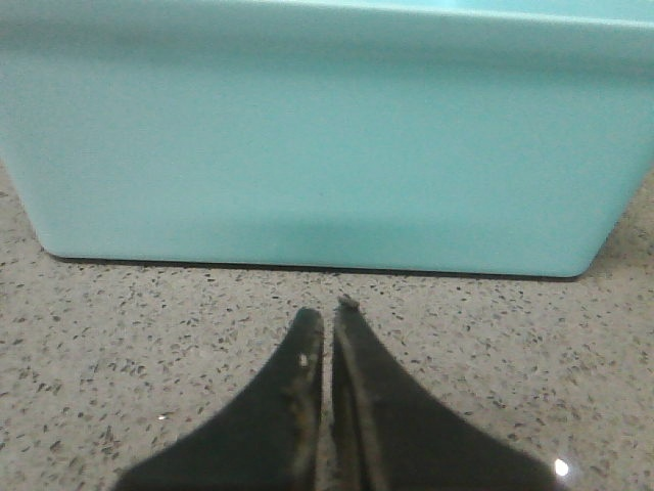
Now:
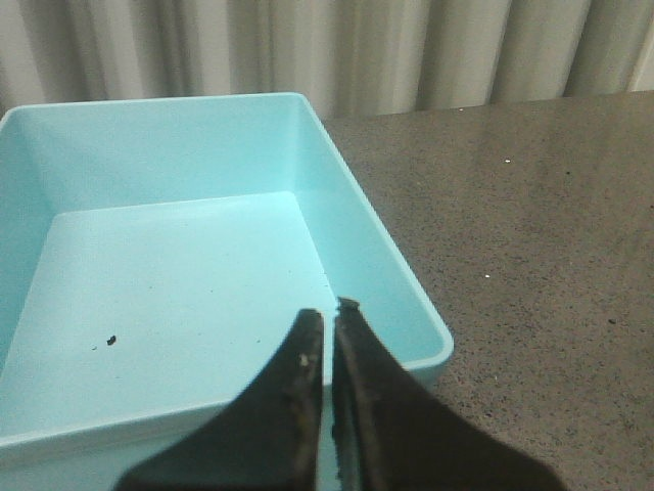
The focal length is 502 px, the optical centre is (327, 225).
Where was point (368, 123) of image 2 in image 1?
hidden
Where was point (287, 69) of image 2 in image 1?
out of view
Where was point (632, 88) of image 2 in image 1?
out of view
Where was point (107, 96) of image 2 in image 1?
out of view
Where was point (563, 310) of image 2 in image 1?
out of view
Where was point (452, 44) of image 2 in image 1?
out of view
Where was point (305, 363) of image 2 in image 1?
on the gripper
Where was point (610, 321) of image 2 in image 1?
out of view
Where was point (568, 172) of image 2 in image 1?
out of view
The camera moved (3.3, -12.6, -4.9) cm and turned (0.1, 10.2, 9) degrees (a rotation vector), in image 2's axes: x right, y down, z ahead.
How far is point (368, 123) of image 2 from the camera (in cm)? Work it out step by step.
Match in image 1: hidden, so can't triangulate
Depth ~ 65.8 cm
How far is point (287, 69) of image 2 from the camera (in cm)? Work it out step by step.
Match in image 1: out of view, so can't triangulate
Depth ~ 62.5 cm
